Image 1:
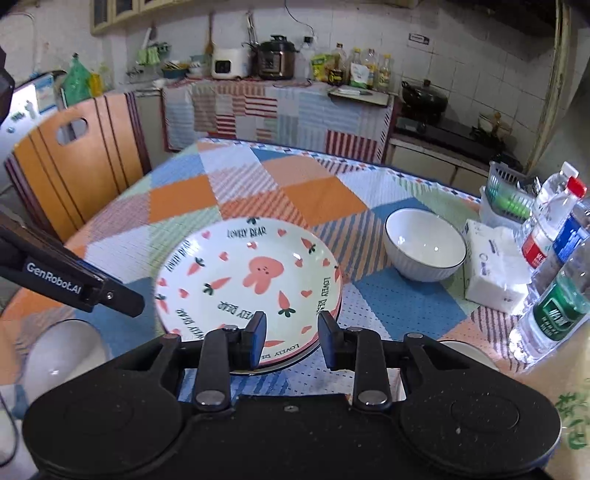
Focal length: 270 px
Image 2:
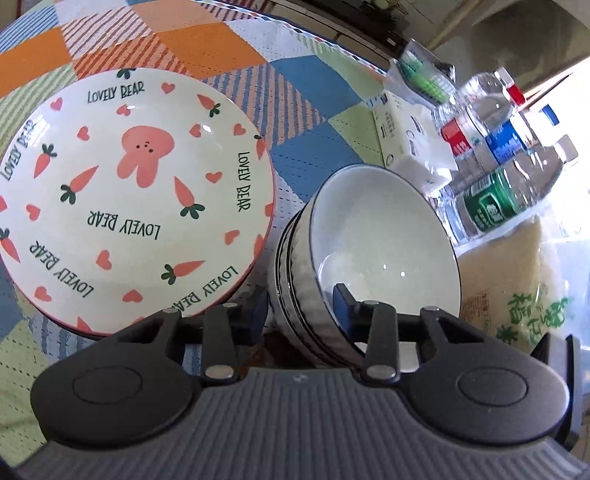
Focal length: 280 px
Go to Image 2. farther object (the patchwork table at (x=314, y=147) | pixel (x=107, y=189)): patchwork table at (x=314, y=147)
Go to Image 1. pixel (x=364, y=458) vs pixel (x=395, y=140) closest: pixel (x=364, y=458)
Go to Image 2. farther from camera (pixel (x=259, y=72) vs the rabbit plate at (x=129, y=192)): pixel (x=259, y=72)
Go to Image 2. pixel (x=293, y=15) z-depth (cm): 92.1
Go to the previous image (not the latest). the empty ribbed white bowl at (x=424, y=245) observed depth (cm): 35.5
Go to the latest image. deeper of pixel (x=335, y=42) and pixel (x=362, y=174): pixel (x=335, y=42)
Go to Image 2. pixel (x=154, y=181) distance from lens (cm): 17.0
